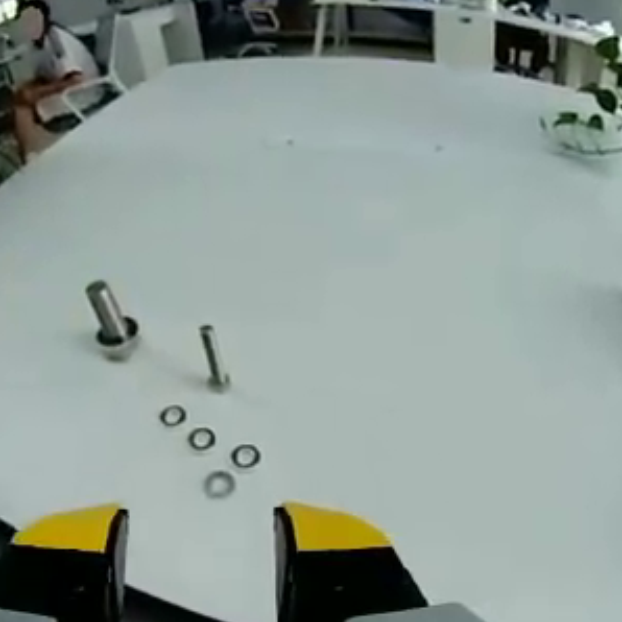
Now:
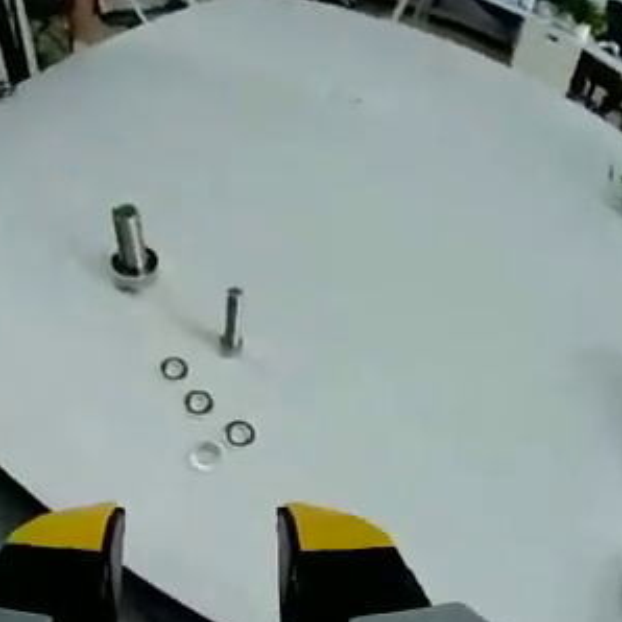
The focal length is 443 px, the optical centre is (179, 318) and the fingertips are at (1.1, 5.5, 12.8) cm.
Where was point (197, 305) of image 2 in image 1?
[182, 355]
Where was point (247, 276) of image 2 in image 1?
[220, 315]
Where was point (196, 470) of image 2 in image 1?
[210, 499]
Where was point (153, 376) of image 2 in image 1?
[154, 427]
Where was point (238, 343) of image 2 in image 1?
[225, 378]
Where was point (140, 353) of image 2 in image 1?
[138, 410]
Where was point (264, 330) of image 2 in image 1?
[247, 365]
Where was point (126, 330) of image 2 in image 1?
[120, 393]
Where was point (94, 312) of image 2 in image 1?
[88, 384]
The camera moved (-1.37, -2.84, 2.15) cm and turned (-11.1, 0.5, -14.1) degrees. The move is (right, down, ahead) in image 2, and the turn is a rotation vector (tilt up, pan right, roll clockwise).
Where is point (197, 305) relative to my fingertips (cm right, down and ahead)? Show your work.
In image 1: (182, 355)
Lens distortion: small
With the camera's turn undone = (182, 355) rotated by (11.1, -0.5, 14.1) degrees = (180, 269)
Disparity in y = 269 − 305 = -36 px
Pixels from centre = 269 − 318 = -49 px
Depth = (focal length × move down − pixels from centre × move ahead) ÷ disparity = (443 × (-2.84) − (-49) × 2.15) ÷ (-36) = (-1258.12 − (-105.35)) ÷ (-36) = -1152.77 ÷ (-36) = 32.0 cm
Right of the camera = (x − centre x) × depth ÷ focal length = (197 − 179) × 32.0 ÷ 443 = 1.3 cm
Down from the camera = (y − centre y) × depth ÷ focal length = (305 − 318) × 32.0 ÷ 443 = -0.9 cm
From the fingertips = (right, down, depth) − fingertips = (1.3, -0.9, 32.0) − (1.1, 5.5, 12.8) = (0.2, -6.4, 19.2) cm
Between the fingers? no
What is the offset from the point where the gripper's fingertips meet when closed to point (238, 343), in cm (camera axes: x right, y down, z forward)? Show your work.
In image 1: (225, 378)
Lens distortion: small
With the camera's turn undone = (225, 378) rotated by (11.1, -0.5, 14.1) degrees = (215, 301)
Disparity in y = 301 − 343 = -42 px
Pixels from centre = 301 − 318 = -17 px
Depth = (focal length × move down − pixels from centre × move ahead) ÷ disparity = (443 × (-2.84) − (-17) × 2.15) ÷ (-42) = (-1258.12 − (-36.55)) ÷ (-42) = -1221.57 ÷ (-42) = 29.1 cm
Right of the camera = (x − centre x) × depth ÷ focal length = (238 − 179) × 29.1 ÷ 443 = 3.9 cm
Down from the camera = (y − centre y) × depth ÷ focal length = (343 − 318) × 29.1 ÷ 443 = 1.6 cm
From the fingertips = (right, down, depth) − fingertips = (3.9, 1.6, 29.1) − (1.1, 5.5, 12.8) = (2.8, -3.9, 16.3) cm
Between the fingers? no
